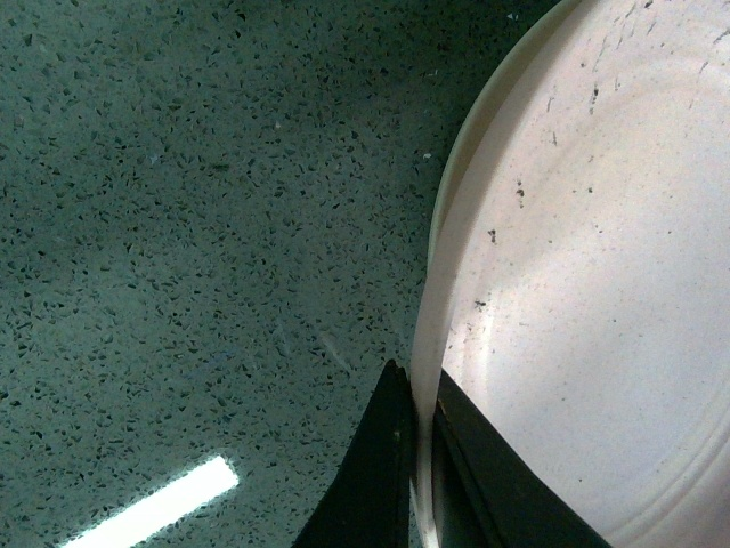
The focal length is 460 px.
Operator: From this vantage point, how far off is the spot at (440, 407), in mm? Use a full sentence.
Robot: The spot at (440, 407) is at a depth of 82 millimetres.
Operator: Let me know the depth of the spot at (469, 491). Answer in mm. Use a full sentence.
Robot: In this image, the depth of the spot at (469, 491) is roughly 65 millimetres.
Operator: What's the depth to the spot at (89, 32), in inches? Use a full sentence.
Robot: In this image, the depth of the spot at (89, 32) is roughly 5.5 inches.
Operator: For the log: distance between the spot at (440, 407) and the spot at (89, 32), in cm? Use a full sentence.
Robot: From the spot at (440, 407) to the spot at (89, 32) it is 15.2 centimetres.
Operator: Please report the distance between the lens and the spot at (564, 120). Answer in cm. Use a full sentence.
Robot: The spot at (564, 120) appears at a camera distance of 11.1 centimetres.
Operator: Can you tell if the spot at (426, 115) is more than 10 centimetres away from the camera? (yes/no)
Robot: Yes.
